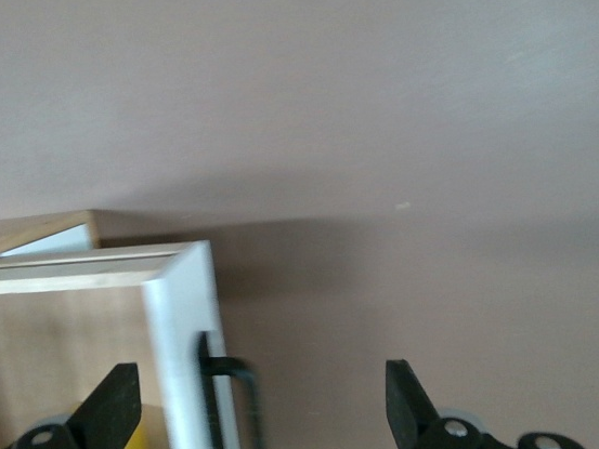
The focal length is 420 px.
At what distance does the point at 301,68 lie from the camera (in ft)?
1.199

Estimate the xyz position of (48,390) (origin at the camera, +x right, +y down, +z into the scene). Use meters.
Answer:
(-0.199, 0.131, 0.328)

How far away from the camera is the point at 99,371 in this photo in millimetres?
320

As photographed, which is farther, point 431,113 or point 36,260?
point 431,113

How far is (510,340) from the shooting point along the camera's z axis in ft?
1.301

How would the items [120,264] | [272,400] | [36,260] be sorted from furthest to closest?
[272,400], [36,260], [120,264]

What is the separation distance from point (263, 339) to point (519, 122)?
31.2cm

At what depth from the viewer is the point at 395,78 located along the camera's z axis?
35.7cm

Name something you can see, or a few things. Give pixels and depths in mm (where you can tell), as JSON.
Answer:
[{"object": "white panel", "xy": [185, 356], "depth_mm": 256}, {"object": "handle", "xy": [235, 388]}]

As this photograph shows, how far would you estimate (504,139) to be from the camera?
35.7 cm

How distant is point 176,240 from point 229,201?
0.229 feet

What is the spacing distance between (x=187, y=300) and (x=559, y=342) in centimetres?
34.0

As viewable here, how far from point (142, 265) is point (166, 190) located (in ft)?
0.545

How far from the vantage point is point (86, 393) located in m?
0.325

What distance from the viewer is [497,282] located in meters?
0.386

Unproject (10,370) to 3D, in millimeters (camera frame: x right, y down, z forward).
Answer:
(-229, 116, 326)

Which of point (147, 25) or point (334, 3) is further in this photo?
point (147, 25)

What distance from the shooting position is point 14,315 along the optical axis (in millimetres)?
314
